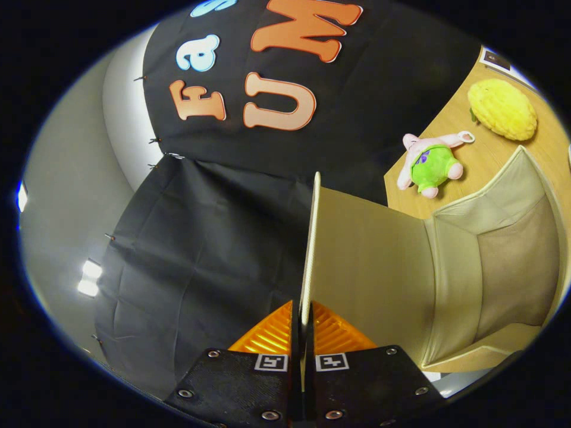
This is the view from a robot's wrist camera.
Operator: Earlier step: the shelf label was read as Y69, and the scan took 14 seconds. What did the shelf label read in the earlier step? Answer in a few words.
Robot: Y69
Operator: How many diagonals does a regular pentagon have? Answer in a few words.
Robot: Five diagonals
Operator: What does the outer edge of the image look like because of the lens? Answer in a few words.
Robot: Dark, with a rounded fisheye border
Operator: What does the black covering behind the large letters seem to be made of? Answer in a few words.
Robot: Fabric or thin sheeting
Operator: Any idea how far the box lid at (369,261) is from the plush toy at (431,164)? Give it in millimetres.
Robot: They're about 353 millimetres apart.
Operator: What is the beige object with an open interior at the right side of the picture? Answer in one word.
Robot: Box
